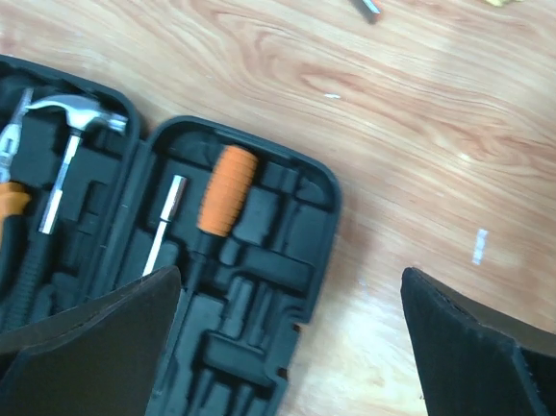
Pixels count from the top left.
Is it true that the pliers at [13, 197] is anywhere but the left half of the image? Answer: no
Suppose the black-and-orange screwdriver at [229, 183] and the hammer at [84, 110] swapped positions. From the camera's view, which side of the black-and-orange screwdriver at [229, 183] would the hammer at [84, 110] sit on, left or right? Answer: right
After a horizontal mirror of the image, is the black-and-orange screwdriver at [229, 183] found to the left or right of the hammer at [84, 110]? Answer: left
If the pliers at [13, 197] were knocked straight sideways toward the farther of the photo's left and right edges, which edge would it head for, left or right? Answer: right
